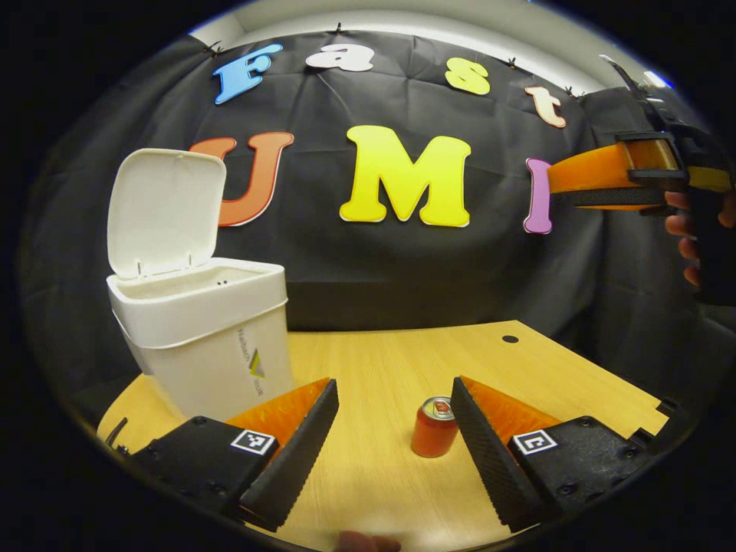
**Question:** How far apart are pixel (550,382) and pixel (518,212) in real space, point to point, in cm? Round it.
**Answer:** 53

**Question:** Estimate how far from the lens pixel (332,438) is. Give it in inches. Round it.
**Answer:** 12

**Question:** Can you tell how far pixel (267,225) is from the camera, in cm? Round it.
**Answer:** 55

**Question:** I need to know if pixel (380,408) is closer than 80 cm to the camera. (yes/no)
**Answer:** yes

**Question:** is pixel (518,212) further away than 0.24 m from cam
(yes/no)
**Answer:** yes

